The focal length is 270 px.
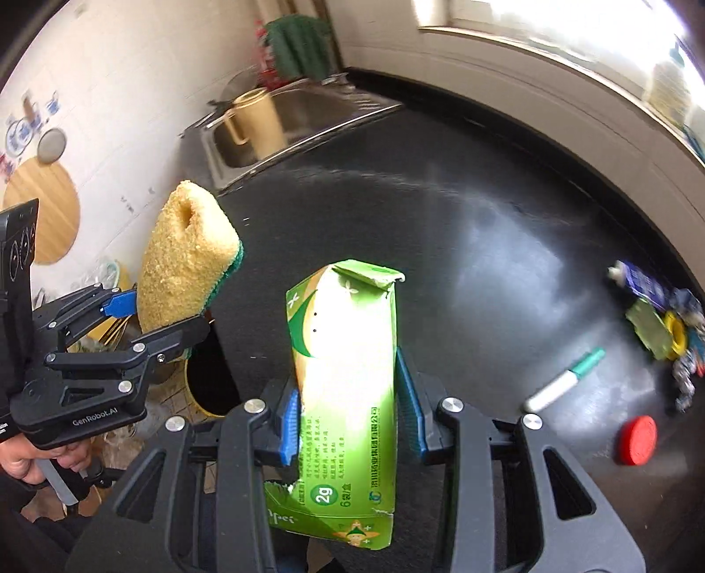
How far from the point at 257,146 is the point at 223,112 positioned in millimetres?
243

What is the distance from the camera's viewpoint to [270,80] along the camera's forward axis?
652 millimetres

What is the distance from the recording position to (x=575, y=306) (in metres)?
0.203

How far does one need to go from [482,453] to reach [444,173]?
34.5 cm

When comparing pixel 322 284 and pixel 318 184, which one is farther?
pixel 318 184

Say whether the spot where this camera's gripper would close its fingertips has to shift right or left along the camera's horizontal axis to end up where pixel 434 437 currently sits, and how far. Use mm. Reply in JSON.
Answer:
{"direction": "right", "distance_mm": 21}

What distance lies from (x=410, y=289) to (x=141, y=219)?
119.9cm

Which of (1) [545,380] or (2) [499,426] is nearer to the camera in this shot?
(2) [499,426]

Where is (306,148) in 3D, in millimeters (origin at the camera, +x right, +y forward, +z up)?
(-84, 413, 240)

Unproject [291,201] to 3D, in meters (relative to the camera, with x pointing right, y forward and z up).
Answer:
(-0.084, 0.343, 0.117)

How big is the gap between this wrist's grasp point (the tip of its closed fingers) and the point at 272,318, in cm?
15.3

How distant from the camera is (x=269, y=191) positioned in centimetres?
36.7

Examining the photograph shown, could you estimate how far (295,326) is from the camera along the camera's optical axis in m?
0.101

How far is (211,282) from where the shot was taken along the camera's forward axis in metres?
0.118

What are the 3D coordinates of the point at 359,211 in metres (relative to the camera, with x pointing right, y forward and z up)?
(0.005, 0.310, 0.091)

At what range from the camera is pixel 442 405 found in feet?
0.241

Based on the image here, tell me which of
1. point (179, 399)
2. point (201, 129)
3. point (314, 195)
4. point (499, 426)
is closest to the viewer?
point (499, 426)

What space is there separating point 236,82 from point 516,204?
0.997m

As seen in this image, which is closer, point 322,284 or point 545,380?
point 322,284

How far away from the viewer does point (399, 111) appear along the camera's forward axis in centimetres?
44.2

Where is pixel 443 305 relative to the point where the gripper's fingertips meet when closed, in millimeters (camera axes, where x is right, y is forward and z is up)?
(78, 104, 22)

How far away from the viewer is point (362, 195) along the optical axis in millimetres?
323

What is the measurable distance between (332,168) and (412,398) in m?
0.359

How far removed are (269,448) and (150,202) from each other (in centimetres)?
122.2

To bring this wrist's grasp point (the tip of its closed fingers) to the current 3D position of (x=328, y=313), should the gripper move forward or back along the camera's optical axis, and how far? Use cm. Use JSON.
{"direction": "back", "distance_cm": 2.8}

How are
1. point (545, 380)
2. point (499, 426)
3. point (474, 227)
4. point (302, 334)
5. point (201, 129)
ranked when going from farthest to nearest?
1. point (201, 129)
2. point (474, 227)
3. point (545, 380)
4. point (302, 334)
5. point (499, 426)

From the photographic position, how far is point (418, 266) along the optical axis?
0.257 m
